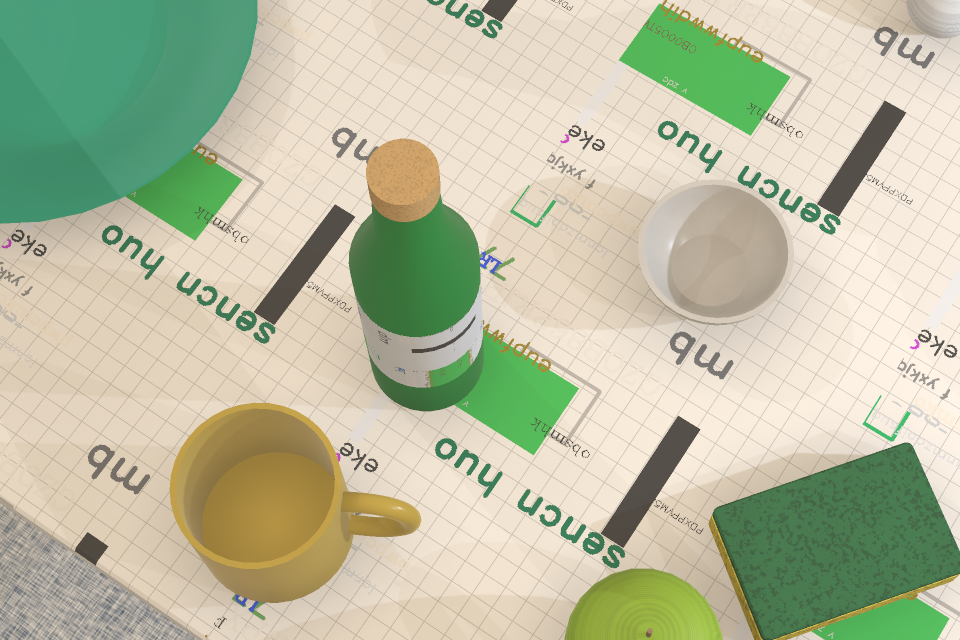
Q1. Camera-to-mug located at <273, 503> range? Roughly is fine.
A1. ~915 mm

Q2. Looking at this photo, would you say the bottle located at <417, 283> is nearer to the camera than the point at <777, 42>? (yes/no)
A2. Yes

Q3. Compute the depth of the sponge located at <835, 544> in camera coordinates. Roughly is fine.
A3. ~880 mm

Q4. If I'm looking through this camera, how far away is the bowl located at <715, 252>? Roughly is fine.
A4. ~959 mm

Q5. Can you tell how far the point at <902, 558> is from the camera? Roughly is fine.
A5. ~878 mm

